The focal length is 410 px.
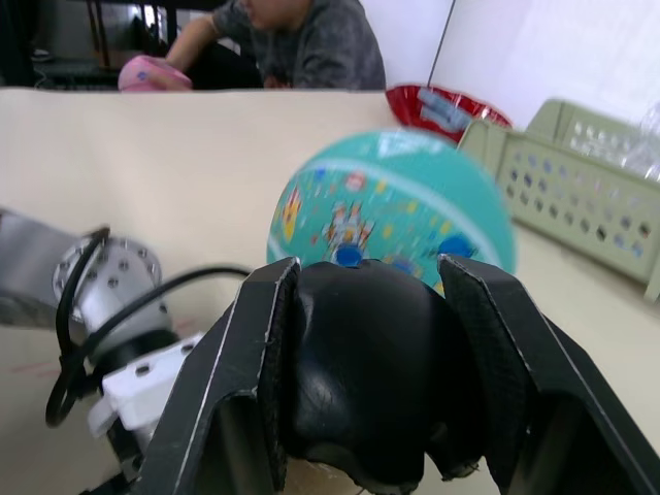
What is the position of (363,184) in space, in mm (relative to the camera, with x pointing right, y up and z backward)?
(20, 36, -236)

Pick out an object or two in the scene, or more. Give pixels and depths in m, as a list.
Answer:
- black T-handle [360,381]: 0.066 m

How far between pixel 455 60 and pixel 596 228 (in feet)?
2.066

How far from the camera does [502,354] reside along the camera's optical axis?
0.063 meters

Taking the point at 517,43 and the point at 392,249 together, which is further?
the point at 517,43

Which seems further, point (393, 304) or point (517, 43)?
point (517, 43)

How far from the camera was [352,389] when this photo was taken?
0.214ft

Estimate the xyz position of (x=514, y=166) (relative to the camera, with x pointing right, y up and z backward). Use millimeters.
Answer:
(221, 94, -480)

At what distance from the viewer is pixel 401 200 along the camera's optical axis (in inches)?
8.97

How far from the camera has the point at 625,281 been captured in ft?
1.472

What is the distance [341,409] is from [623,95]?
32.45 inches

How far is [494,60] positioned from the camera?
2.768ft

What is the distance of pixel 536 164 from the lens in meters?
0.463

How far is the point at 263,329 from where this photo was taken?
0.211 ft

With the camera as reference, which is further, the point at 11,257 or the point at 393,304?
the point at 11,257

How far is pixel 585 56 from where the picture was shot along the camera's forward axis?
0.701 meters

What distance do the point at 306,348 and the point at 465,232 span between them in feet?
0.585
